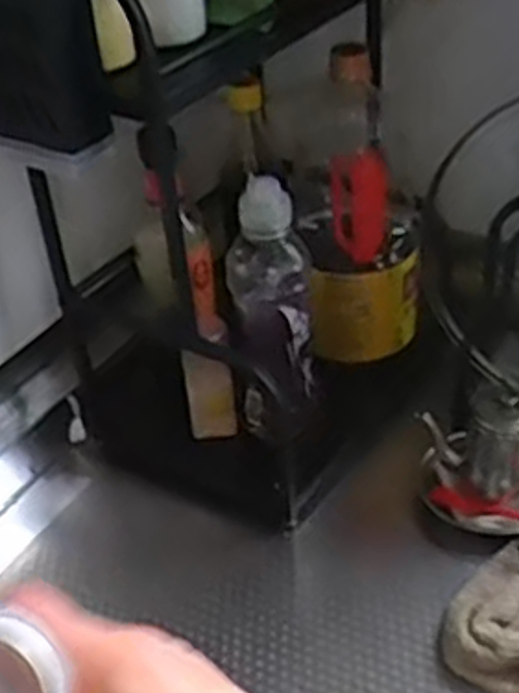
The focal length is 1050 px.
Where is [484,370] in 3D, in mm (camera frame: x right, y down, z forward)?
(218, 24, 1003)

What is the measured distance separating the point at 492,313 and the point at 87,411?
1.328 feet

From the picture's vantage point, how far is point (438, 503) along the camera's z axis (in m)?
0.907

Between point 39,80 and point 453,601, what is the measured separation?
485mm

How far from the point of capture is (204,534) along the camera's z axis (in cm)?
95.7

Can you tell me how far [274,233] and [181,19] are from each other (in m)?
0.171

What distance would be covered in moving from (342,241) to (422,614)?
0.351m

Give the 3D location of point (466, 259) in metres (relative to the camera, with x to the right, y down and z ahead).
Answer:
(0.201, -0.083, 1.017)

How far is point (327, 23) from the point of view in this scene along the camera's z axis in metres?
0.979

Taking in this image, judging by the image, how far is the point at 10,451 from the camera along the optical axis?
99.4 cm

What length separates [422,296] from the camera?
100.2 centimetres

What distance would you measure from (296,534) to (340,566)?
0.048 m

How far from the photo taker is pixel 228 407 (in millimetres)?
960

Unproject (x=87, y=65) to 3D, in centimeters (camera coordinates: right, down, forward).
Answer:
(-11.3, -18.5, 73.6)

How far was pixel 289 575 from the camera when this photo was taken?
2.933 feet

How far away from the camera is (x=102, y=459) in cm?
101.9

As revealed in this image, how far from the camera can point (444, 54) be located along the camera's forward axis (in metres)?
0.968

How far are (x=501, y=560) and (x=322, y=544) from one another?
0.165m
